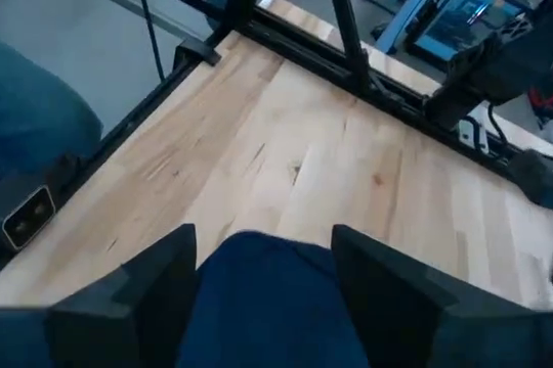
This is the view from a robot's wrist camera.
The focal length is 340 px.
* **distance from fingertips to the small black box located at column 25, row 213 (centimeters):** 21.1
